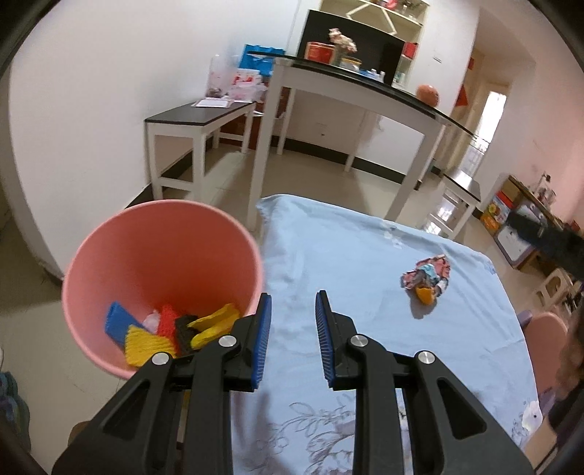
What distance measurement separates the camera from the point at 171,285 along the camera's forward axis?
1.043 feet

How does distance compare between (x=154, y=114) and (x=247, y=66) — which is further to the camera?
(x=247, y=66)

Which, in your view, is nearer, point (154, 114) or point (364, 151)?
point (154, 114)

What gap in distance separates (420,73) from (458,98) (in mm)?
1794

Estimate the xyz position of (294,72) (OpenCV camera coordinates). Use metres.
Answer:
(0.005, -0.545, 0.584)

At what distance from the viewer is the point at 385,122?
1.658m

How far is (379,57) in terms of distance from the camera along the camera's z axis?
43.18 inches

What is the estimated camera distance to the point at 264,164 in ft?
2.724

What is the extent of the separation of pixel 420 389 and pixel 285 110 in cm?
187.4

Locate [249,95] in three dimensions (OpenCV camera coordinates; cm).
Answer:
(-28.9, -97.6, 126.9)

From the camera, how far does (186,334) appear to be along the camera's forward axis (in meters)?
0.288

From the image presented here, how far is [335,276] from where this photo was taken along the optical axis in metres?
0.282

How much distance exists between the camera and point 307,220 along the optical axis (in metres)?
0.347

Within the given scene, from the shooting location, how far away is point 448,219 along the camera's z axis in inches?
65.73

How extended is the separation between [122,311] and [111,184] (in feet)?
2.395

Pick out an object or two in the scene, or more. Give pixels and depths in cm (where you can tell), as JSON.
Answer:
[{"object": "pink bucket", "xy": [161, 256], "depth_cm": 28.7}, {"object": "low bench", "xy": [197, 117], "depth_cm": 81.3}, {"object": "pink chair", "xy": [547, 329]}]

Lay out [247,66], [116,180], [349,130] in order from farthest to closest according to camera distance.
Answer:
[349,130], [247,66], [116,180]

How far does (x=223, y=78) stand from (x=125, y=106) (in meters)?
0.932
